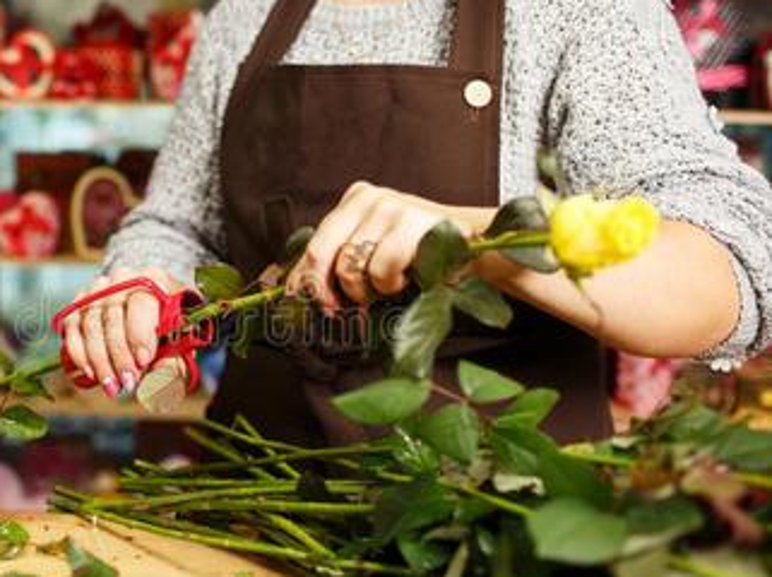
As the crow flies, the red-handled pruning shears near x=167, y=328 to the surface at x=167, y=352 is 0.05 m.
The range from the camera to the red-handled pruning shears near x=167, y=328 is 1.56 m.
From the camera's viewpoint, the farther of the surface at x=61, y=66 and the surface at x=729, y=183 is the surface at x=61, y=66.
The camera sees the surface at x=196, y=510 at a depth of 1.64 m.
